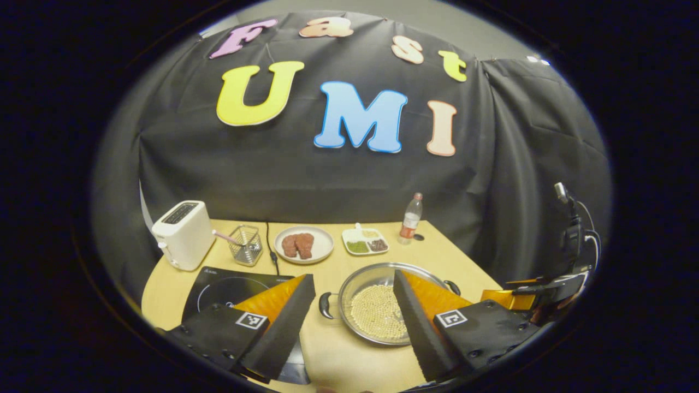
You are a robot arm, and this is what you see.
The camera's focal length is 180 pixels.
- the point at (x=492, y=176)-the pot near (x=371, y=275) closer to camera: the pot near (x=371, y=275)
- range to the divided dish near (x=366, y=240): 68 centimetres
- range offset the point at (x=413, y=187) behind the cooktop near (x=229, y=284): 50 centimetres
